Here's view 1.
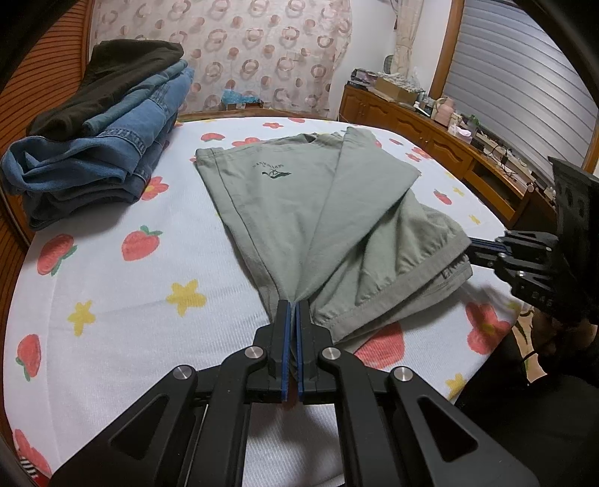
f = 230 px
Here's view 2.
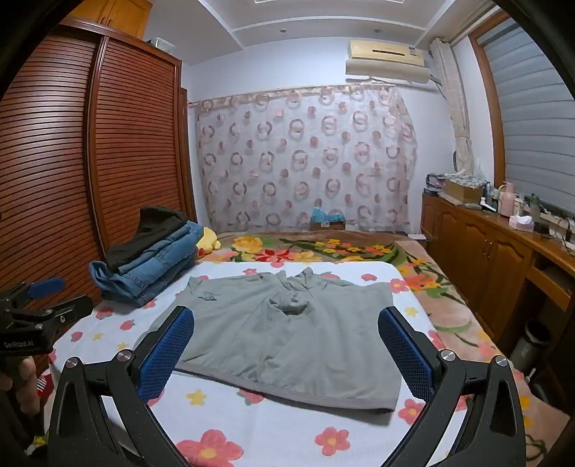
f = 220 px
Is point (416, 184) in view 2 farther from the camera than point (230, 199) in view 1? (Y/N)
Y
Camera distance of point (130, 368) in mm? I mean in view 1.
~87 millimeters
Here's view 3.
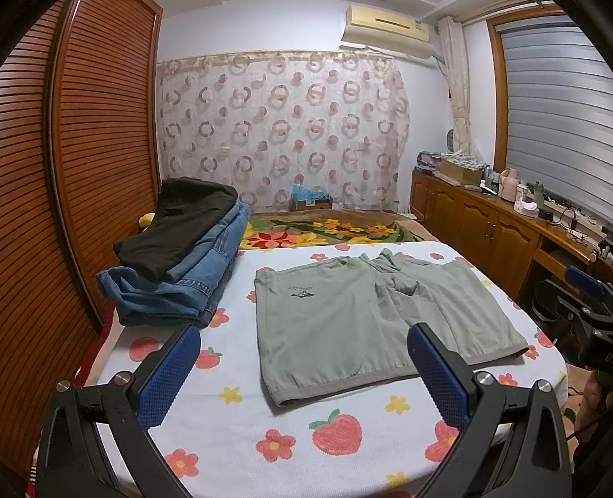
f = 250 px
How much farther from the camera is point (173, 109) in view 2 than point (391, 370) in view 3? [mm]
930 millimeters
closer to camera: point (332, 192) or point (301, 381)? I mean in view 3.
point (301, 381)
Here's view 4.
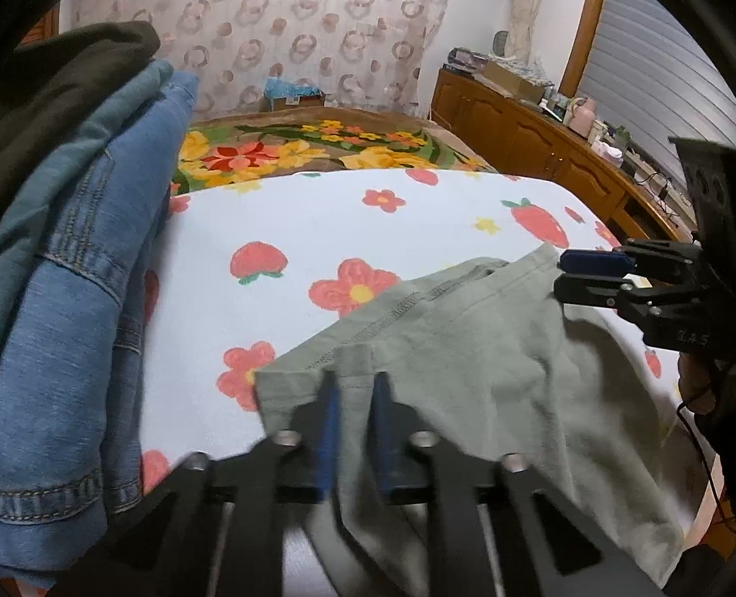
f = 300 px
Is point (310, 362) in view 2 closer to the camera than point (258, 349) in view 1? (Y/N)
N
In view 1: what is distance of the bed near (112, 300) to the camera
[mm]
~109 millimeters
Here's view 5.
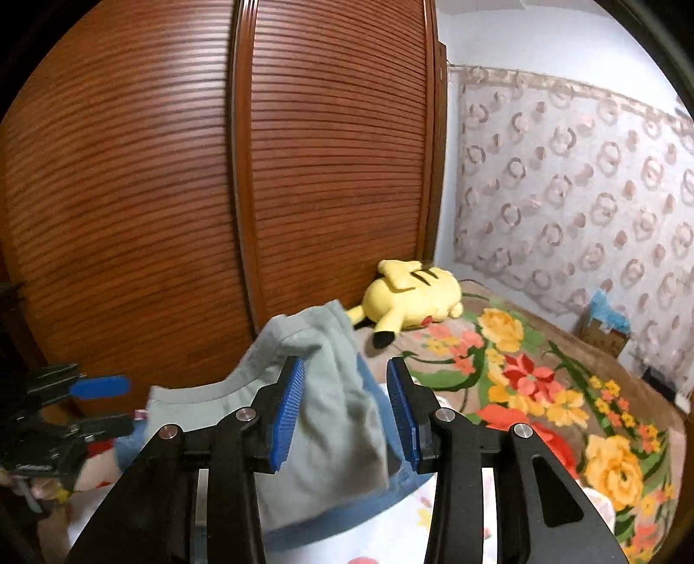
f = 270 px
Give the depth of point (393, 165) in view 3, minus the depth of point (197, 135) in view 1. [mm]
1824 millimeters
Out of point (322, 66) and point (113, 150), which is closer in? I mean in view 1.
point (113, 150)
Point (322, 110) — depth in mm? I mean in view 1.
~1912 millimeters
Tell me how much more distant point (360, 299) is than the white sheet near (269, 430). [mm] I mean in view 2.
~230 millimeters
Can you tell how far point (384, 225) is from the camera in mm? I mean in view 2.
~2147 millimeters
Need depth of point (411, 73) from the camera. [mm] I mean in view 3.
~1744 millimeters
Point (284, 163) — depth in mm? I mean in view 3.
~2055 millimeters
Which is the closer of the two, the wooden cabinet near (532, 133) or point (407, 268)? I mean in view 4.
point (407, 268)
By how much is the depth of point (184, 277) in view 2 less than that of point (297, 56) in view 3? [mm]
1107 millimeters
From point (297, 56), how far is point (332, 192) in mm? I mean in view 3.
~1305 millimeters
